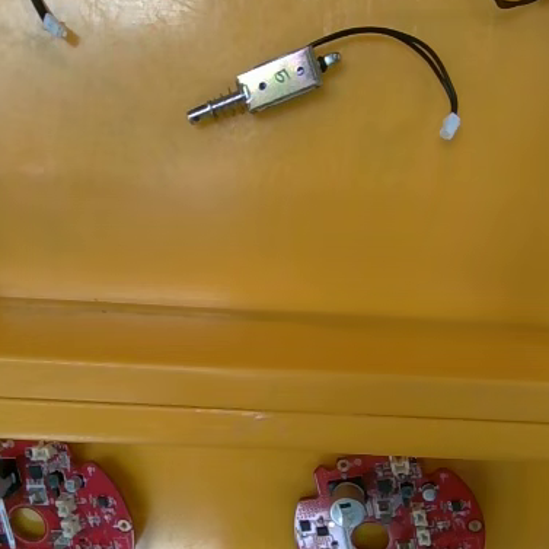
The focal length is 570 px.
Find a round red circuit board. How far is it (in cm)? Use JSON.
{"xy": [388, 539], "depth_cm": 28.4}
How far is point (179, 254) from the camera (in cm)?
24.4
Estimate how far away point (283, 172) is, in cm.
23.5
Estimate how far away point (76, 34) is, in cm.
21.8
